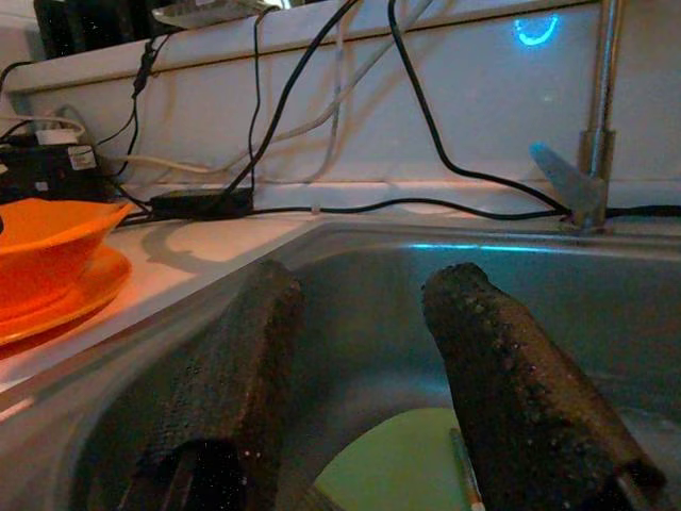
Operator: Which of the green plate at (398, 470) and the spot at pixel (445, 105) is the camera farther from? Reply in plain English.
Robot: Looks like the spot at pixel (445, 105).
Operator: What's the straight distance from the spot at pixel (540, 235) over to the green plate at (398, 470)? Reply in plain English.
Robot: They're about 0.237 m apart.
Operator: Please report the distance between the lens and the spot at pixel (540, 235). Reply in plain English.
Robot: I'd estimate 0.379 m.
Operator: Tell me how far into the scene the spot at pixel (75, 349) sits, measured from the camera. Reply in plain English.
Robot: Maybe 0.253 m.
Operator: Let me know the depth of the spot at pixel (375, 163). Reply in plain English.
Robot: The spot at pixel (375, 163) sits about 0.508 m away.
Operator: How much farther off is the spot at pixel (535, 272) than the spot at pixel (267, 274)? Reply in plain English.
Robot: By about 0.277 m.
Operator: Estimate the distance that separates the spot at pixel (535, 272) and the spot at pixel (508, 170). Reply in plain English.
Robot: Looks like 0.128 m.
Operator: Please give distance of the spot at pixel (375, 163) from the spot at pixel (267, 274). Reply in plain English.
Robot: It comes to 0.434 m.
